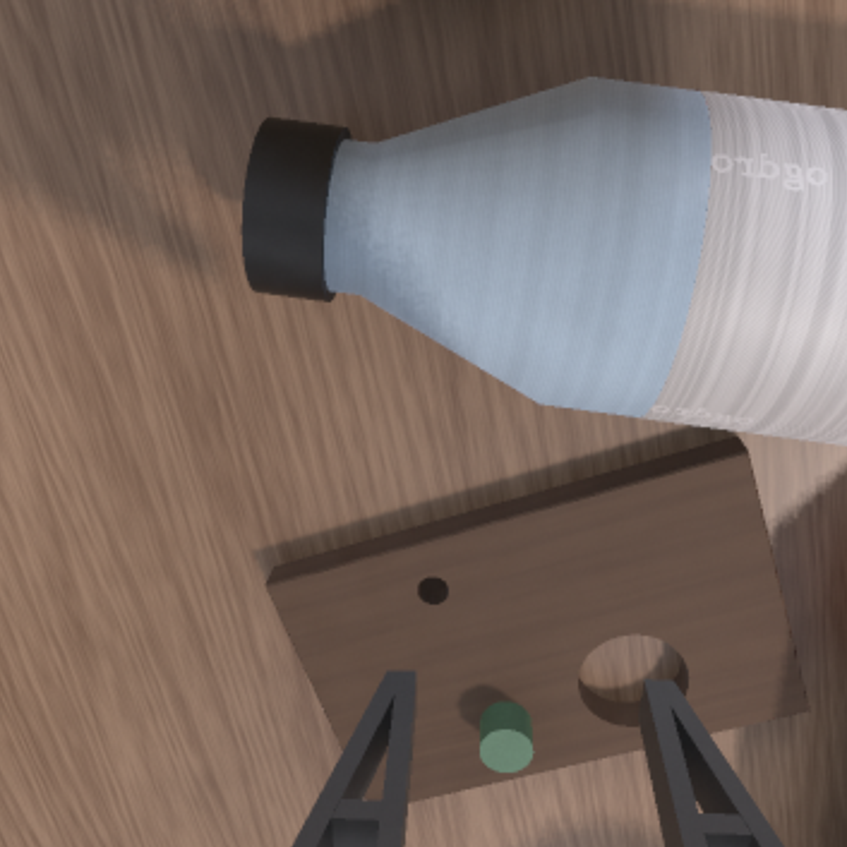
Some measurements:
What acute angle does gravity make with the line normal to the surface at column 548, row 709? ~0°
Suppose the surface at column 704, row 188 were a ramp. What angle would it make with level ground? ~30°
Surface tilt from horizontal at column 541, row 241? ~25°
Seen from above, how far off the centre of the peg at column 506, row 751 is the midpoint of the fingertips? ~3 in
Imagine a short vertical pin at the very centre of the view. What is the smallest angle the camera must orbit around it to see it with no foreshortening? ~69°
